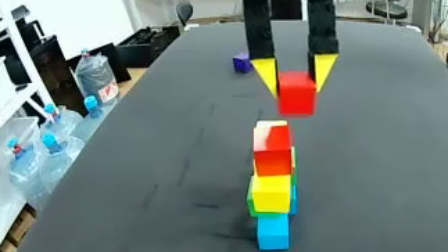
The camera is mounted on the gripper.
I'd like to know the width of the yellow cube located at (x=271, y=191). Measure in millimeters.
Approx. 31 mm
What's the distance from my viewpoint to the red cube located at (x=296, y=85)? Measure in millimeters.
Approx. 235 mm
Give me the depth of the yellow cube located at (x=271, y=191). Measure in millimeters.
Approx. 240 mm
